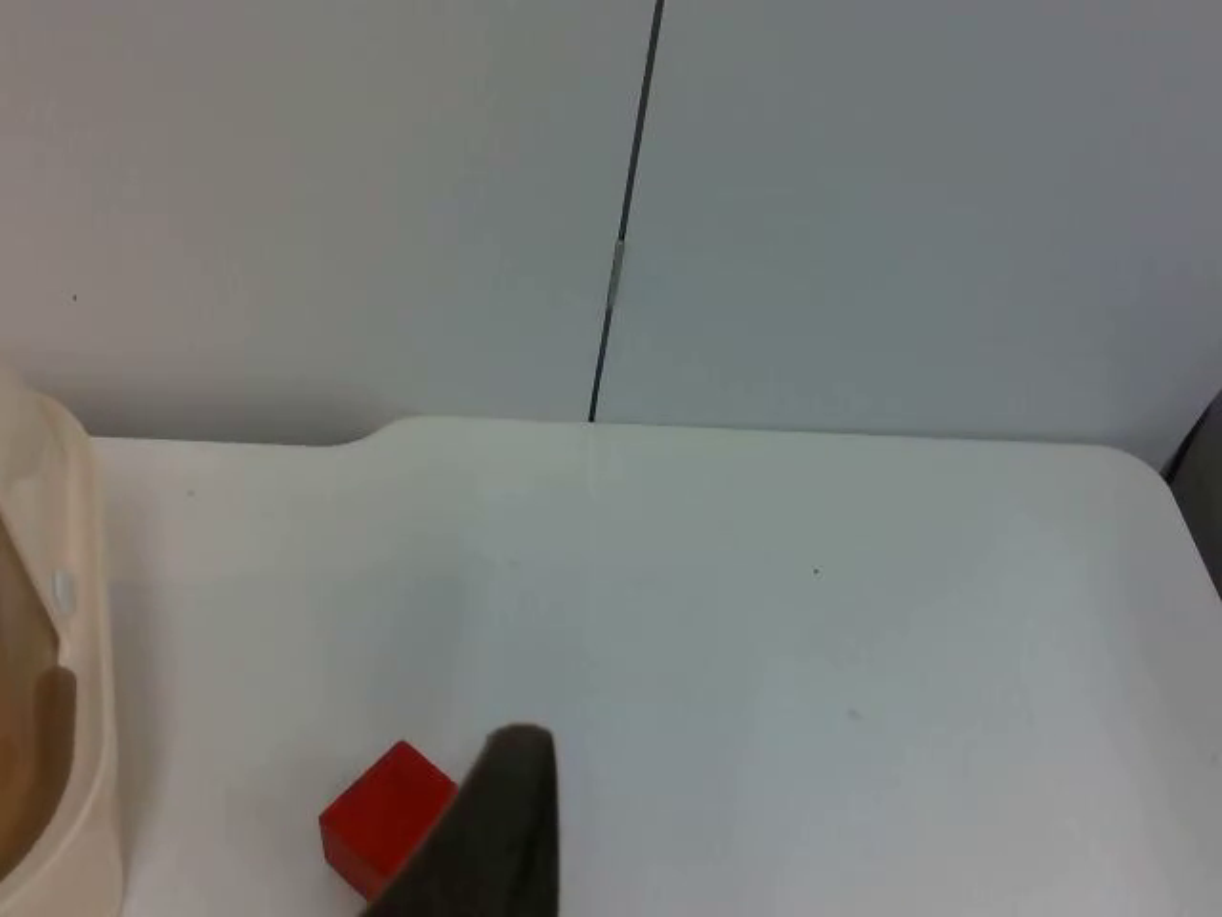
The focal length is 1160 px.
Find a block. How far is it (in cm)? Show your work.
Pixel: (388, 816)
Edge pixels: (334, 869), (436, 766)
Apparent size = √((436 - 334)² + (869 - 766)²) = 145 px
Physical size ≈ 6.4 cm
Distance = focal length × physical size / apparent size = 1160 × 6.4 / 145 = 51.2 cm
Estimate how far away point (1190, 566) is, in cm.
71.6
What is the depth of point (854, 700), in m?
0.623
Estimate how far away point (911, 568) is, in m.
0.688
